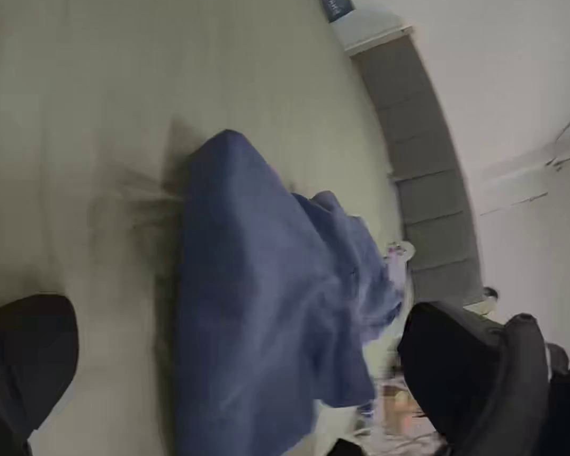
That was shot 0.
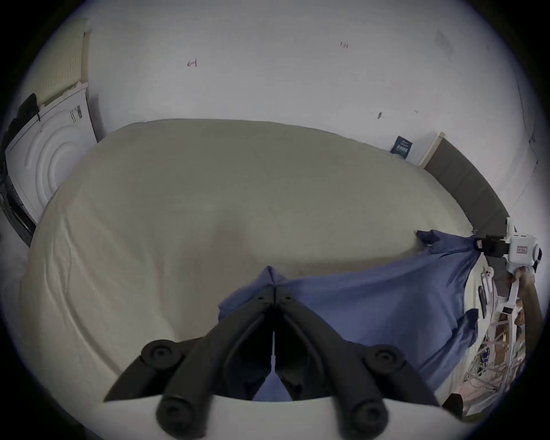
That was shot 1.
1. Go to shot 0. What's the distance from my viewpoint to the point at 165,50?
137 millimeters.
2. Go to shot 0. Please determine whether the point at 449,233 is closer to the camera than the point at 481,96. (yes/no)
Yes.
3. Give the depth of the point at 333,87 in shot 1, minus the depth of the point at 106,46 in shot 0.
462 millimeters.
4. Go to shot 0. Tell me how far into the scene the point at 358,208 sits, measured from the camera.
530 millimeters.
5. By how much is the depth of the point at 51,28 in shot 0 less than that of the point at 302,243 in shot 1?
186 millimeters.
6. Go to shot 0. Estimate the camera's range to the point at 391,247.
872 millimeters.
